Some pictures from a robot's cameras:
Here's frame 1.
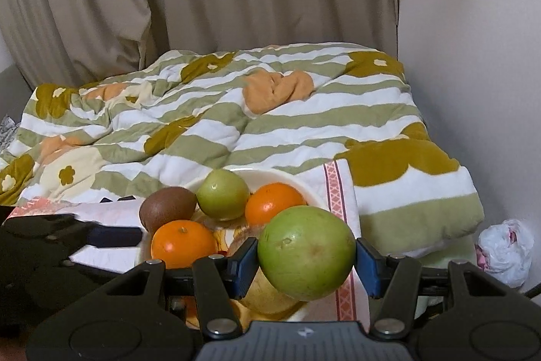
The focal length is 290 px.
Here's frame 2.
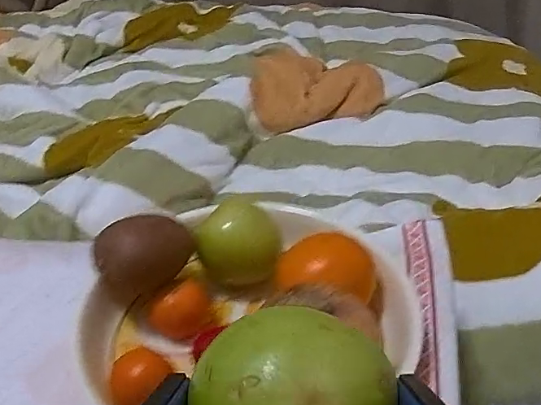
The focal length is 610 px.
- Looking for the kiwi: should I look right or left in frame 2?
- Left
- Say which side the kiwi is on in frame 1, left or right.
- Left
